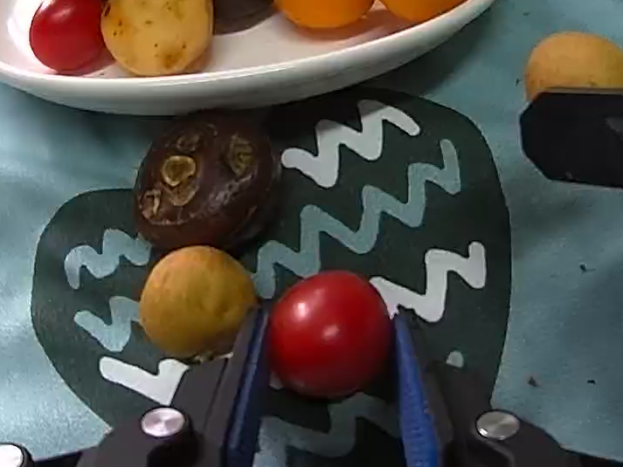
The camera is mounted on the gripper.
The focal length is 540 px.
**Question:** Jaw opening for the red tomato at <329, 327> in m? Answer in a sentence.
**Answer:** To grasp the red tomato at <329, 327>, the gripper must open about 0.027 m.

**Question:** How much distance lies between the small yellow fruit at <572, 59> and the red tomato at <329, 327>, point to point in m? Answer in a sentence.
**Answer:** Going straight from the small yellow fruit at <572, 59> to the red tomato at <329, 327> covers 0.075 m.

